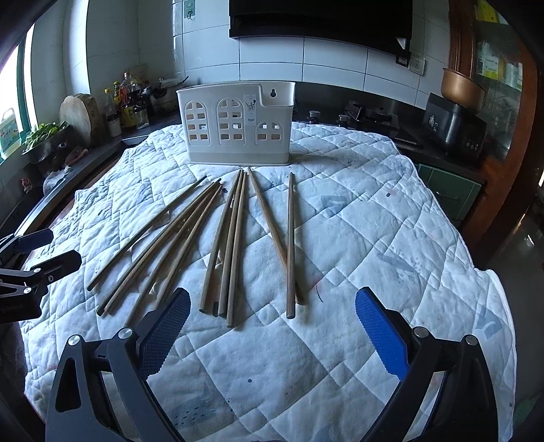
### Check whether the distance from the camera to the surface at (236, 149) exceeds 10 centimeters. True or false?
True

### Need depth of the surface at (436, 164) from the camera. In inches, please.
Maybe 22 inches.

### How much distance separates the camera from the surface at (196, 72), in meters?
The surface at (196, 72) sits about 0.86 meters away.

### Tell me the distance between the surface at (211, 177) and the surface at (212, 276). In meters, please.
My estimate is 0.19 meters.

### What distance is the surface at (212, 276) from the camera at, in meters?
It's 0.19 meters away.

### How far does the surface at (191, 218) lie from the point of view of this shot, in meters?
0.24 meters or so.

